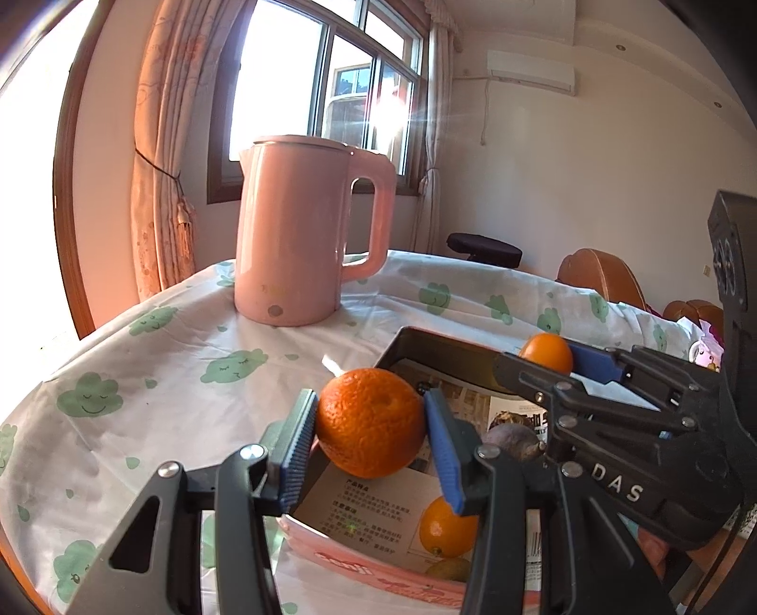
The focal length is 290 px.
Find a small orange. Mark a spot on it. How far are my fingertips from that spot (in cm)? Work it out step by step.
Where the fingertips would meet: pixel (369, 399), depth ≈ 13.1 cm
Small orange: pixel (369, 417), depth ≈ 10.0 cm
Forward = object depth - fingertip depth = 10.0 - 13.1 = -3.1 cm
Right of the fingertips ≈ 0.0 cm
Down from the fingertips ≈ -0.1 cm
Straight-line distance = √(forward² + right² + down²) = √((-3.1)² + 0.0² + (-0.1)²) = 3.1 cm
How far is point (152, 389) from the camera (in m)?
0.197
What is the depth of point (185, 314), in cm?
28.1
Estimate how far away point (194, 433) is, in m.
0.175
